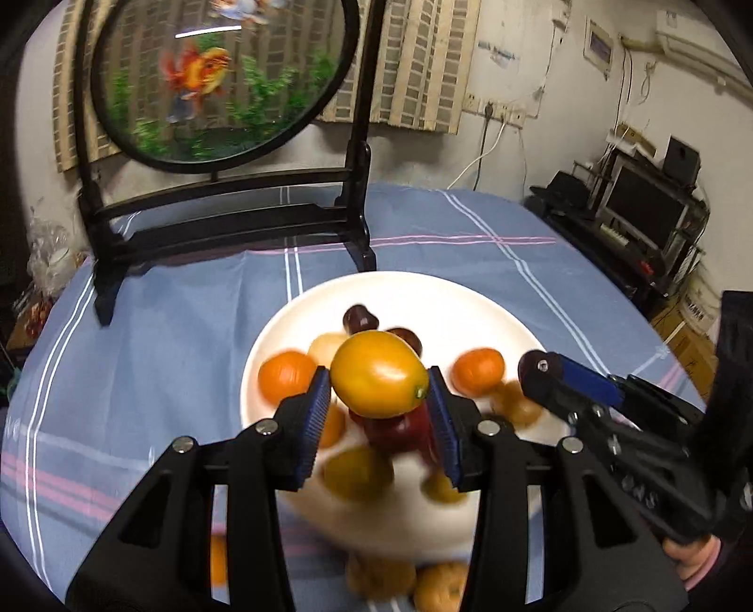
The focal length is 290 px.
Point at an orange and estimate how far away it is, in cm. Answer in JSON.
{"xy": [286, 374], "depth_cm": 17.5}
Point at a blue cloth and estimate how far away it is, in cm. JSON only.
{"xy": [176, 377], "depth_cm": 19.6}
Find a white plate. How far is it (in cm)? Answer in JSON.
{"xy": [453, 319], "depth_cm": 28.1}
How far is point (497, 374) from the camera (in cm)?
20.6
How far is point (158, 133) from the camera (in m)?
0.202
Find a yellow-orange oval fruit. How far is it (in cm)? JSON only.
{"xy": [377, 374], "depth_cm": 10.7}
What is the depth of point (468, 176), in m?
1.060
